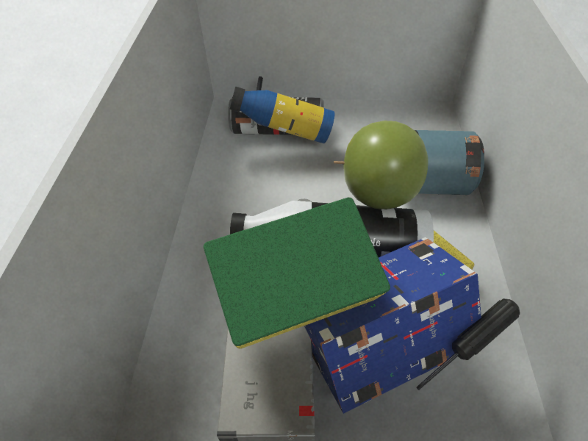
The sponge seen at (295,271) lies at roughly thirty centimetres from the camera.
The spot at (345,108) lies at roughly sixty-nine centimetres from the camera.
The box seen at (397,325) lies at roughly thirty-three centimetres from the camera.
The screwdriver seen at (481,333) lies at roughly thirty-four centimetres from the camera.
